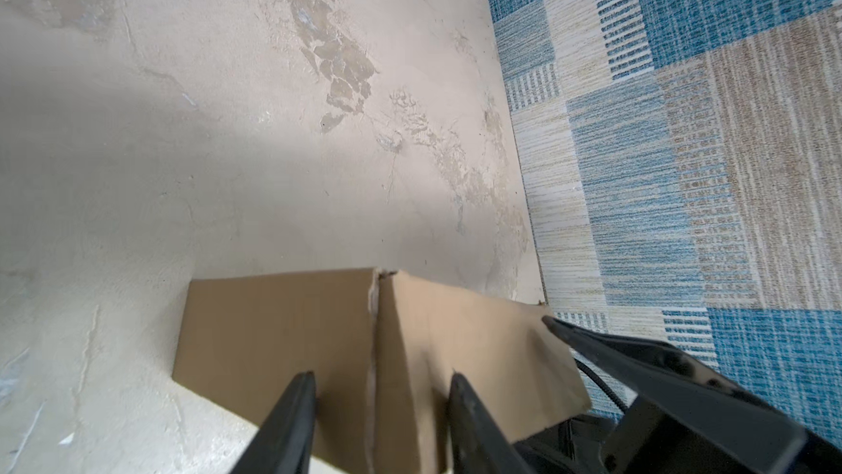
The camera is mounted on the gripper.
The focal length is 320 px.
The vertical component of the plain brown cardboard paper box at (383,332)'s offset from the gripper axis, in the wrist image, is 0.7 inches up.
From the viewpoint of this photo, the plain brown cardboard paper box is 3.5 inches away.
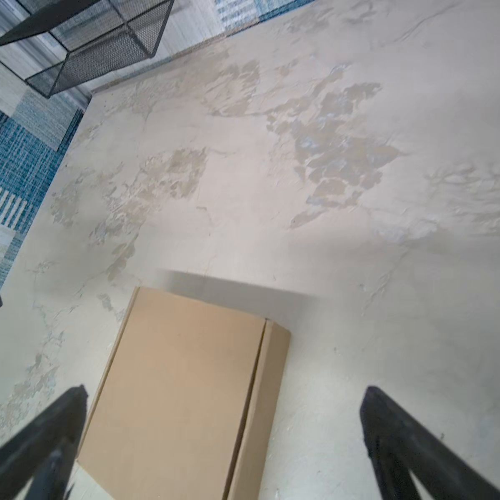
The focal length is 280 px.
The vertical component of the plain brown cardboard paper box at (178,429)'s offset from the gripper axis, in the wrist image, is 4.8 inches down.
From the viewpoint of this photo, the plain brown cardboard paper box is 8.3 inches away.
